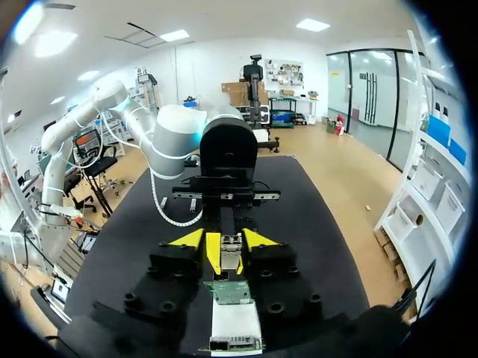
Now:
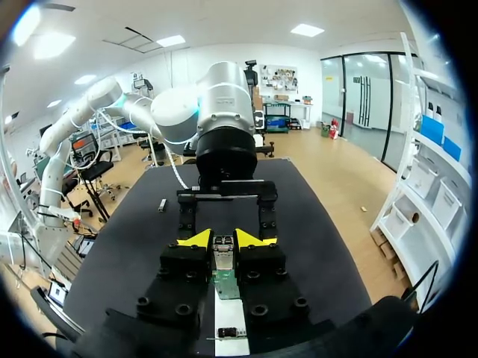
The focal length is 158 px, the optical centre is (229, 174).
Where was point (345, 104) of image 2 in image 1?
[351, 100]
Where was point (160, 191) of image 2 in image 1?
[162, 188]
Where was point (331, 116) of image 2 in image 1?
[337, 112]
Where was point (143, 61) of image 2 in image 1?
[147, 56]
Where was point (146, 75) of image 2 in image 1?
[150, 70]
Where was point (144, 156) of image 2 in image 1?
hidden
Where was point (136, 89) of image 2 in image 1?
[140, 83]
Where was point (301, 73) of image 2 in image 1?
[307, 68]
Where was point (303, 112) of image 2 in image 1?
[309, 108]
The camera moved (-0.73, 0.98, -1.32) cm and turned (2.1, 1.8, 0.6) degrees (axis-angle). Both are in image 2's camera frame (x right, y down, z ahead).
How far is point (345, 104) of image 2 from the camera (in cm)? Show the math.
Match in image 1: (351, 100)
Lens distortion: too large to triangulate
Depth by eye ≈ 290.1 cm
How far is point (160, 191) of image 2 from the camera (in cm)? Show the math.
Match in image 1: (162, 188)
Lens distortion: small
Without the rotation = (162, 188) rotated by (-2.1, -1.8, -0.6) degrees = (156, 195)
Disparity in x = 156 - 160 = -4 px, too small to triangulate
Depth by eye ≈ 53.9 cm
